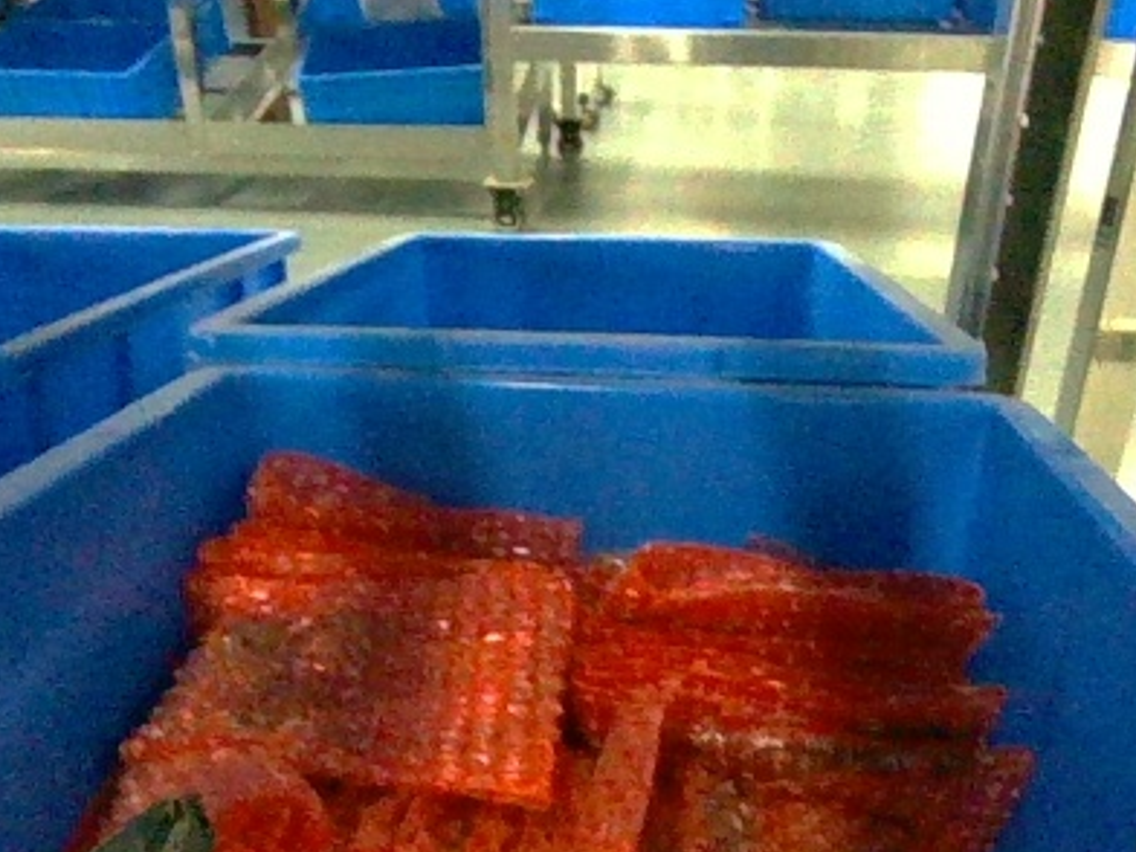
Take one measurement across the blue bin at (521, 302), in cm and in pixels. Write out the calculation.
Physical span ≈ 34.8 cm
Endpoints: (272, 295), (938, 316)
Apparent span = √((938 - 272)² + (316 - 295)²) = 666 px
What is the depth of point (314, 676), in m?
0.396
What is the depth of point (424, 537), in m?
0.473
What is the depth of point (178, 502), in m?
0.452
